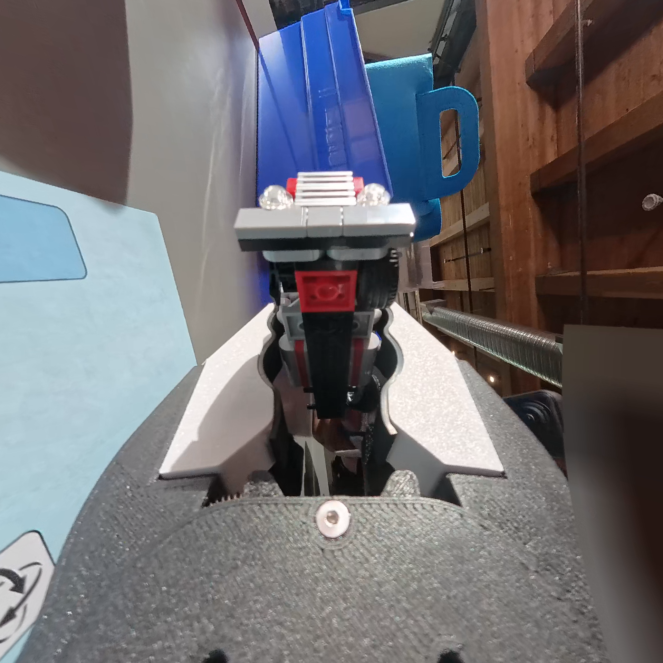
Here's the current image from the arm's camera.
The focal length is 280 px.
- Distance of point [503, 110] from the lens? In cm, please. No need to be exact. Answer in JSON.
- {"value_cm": 328}
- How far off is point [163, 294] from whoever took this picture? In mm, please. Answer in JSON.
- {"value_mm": 100}
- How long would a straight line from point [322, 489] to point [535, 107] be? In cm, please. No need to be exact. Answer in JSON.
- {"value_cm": 470}
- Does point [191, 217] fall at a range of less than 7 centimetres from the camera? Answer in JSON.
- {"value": false}
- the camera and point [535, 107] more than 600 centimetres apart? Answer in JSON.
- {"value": false}
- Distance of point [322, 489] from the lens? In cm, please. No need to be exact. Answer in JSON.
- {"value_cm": 32}
